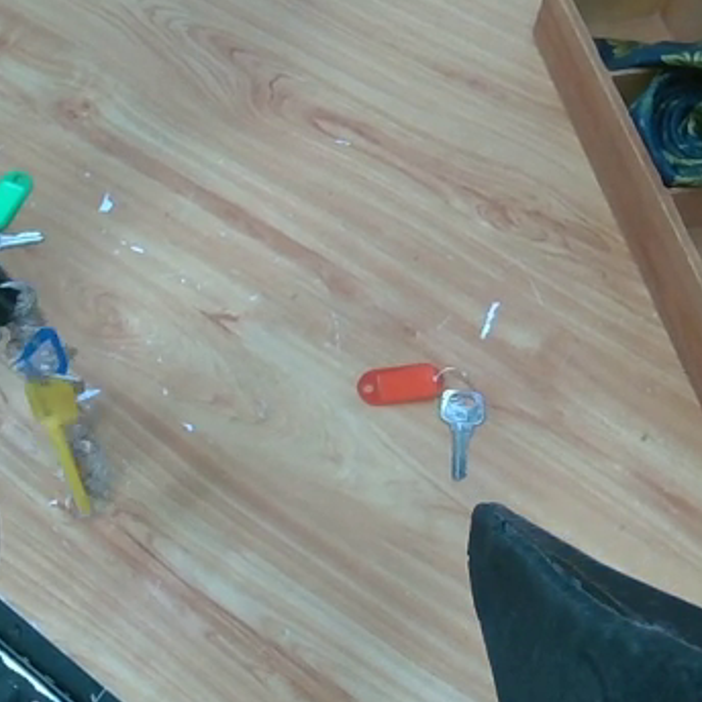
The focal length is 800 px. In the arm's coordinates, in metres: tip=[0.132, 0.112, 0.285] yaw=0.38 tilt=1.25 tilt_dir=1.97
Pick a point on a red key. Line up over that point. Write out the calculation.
Red key: at (417, 382)
Going straight down, the gripper lands at: (280, 658)
Error right in the image ~ 0.079 m
Error up in the image ~ 0.149 m
Image right, in the arm's axes = (cos(yaw), sin(yaw)) = (cos(0.38), sin(0.38)) = (0.929, 0.371)
Image up, in the arm's axes = (-sin(yaw), cos(yaw)) = (-0.371, 0.929)
Move = error right * image right + error up * image up = 0.079 * (0.929, 0.371) + 0.149 * (-0.371, 0.929) = (0.018, 0.168) m
Goal = tip + move = (0.132, 0.112) + (0.018, 0.168) = (0.150, 0.280) m
Length of the move = sqrt(0.018**2 + 0.168**2) = 0.169 m
Lined up before the move (within 0.02 m)? 0.169 >= 0.02, so no
